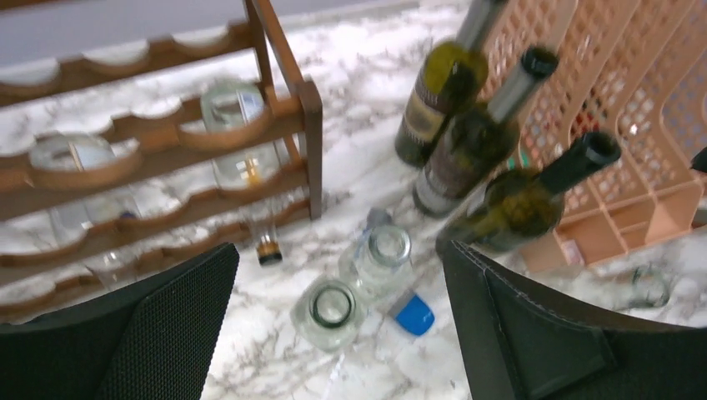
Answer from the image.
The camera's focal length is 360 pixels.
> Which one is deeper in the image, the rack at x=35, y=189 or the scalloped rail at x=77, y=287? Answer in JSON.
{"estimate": "scalloped rail"}
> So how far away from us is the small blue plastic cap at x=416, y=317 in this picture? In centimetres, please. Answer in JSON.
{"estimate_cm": 45.9}
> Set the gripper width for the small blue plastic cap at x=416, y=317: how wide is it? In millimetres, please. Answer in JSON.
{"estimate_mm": 42}
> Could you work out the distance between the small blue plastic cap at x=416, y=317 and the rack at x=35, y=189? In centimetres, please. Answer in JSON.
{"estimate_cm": 39.6}
